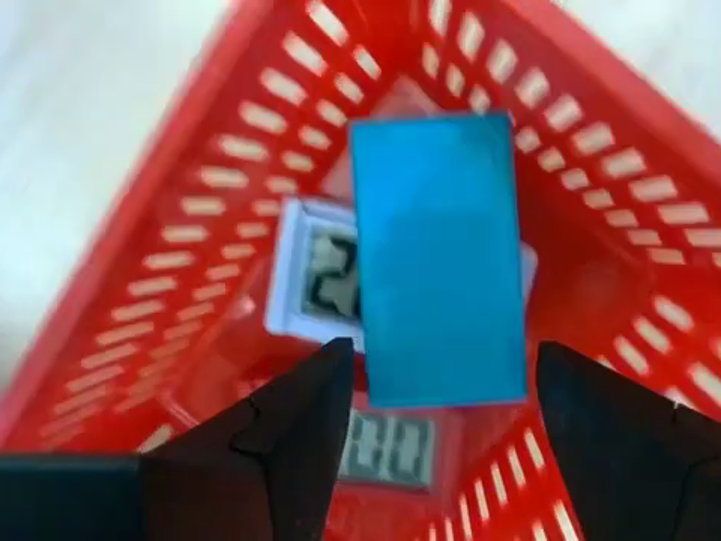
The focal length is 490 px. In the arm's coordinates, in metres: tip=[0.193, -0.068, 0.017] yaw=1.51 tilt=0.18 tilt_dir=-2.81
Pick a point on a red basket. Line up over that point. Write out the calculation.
Red basket: pixel (634, 196)
Spot straight below the gripper: (442, 360)
Offset right in the image ≈ 0.037 m
Offset up in the image ≈ 0.036 m
Image right, in the arm's axes = (cos(yaw), sin(yaw)) = (cos(1.51), sin(1.51)) = (0.061, 0.998)
Image up, in the arm's axes = (-sin(yaw), cos(yaw)) = (-0.998, 0.061)
Move = offset right · image right + offset up · image up = 0.037 · (0.061, 0.998) + 0.036 · (-0.998, 0.061) = (-0.034, 0.039) m
Goal = tip + move = (0.193, -0.068) + (-0.034, 0.039) = (0.159, -0.029) m
Distance to move = √((-0.034)² + 0.039²) = 0.052 m
Lined up before moving (within 0.02 m)? 0.052 ≥ 0.02, so no
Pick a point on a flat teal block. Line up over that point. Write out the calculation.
Flat teal block: pixel (437, 257)
Spot straight below the gripper: (442, 360)
Offset right in the image ≈ -0.001 m
Offset up in the image ≈ 0.024 m
Image right, in the arm's axes = (cos(yaw), sin(yaw)) = (cos(1.51), sin(1.51)) = (0.061, 0.998)
Image up, in the arm's axes = (-sin(yaw), cos(yaw)) = (-0.998, 0.061)
Move = offset right · image right + offset up · image up = -0.001 · (0.061, 0.998) + 0.024 · (-0.998, 0.061) = (-0.024, 0.000) m
Goal = tip + move = (0.193, -0.068) + (-0.024, 0.000) = (0.169, -0.068) m
Distance to move = √((-0.024)² + 0.000²) = 0.024 m
Lined up before moving (within 0.02 m)? 0.024 ≥ 0.02, so no
